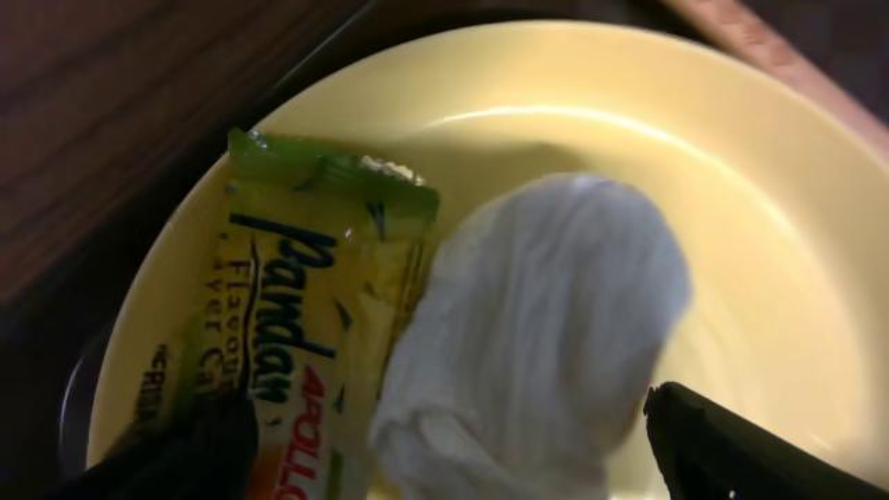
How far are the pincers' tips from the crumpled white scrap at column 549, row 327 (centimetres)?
It measures 2.9 cm.
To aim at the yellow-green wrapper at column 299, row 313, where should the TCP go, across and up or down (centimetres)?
Jog 2.9 cm left and 2.2 cm up.
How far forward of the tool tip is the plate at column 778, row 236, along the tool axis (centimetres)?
2.0 cm from the fingertips.
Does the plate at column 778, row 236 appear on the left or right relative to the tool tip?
I'd say right.
